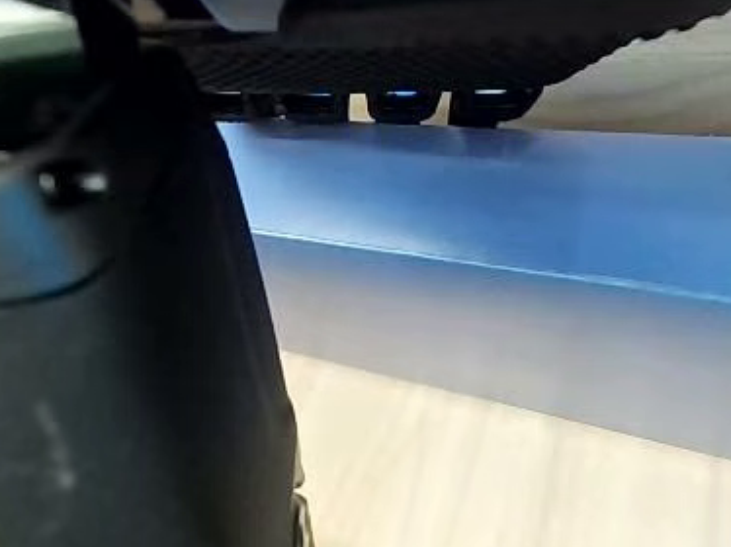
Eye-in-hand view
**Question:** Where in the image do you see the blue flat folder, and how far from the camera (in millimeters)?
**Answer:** 620,247, 108 millimeters

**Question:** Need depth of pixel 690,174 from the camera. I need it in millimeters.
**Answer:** 113 millimeters

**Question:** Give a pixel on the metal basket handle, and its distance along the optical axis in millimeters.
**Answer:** I don't see the metal basket handle anywhere in the frame.

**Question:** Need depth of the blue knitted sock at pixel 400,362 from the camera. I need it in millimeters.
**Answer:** I don't see the blue knitted sock anywhere in the frame.

